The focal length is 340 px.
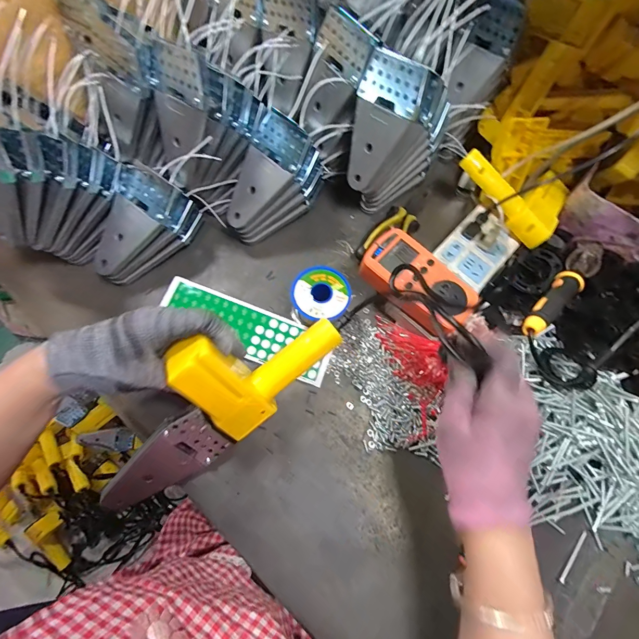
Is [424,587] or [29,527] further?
[29,527]

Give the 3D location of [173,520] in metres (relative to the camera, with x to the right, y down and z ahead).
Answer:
(-0.203, 0.277, 0.466)

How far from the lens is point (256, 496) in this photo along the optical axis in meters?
0.357

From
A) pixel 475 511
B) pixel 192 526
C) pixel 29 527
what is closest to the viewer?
pixel 475 511

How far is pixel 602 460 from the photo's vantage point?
37.1 centimetres

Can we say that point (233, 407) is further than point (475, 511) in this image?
Yes

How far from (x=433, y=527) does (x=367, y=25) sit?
526mm

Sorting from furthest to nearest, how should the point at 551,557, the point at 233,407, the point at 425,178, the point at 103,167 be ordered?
the point at 425,178, the point at 103,167, the point at 551,557, the point at 233,407

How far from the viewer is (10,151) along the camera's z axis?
1.015 feet

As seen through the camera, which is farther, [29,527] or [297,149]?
[29,527]

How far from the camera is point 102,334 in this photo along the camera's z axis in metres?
0.277

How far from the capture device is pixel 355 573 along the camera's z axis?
1.103 feet

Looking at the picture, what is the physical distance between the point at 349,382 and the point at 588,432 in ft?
0.865

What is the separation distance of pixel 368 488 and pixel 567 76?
1.964 feet

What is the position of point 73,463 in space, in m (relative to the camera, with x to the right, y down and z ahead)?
(-0.683, 0.400, 0.934)

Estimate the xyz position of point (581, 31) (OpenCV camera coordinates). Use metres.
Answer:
(0.312, -0.343, 0.401)

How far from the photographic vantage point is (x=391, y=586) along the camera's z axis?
33.3 cm

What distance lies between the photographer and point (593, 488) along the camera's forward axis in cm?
36.3

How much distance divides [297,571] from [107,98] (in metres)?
0.549

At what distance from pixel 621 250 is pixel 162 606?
2.039ft

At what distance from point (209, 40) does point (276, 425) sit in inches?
17.41

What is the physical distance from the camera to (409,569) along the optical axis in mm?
336

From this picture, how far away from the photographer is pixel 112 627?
220mm
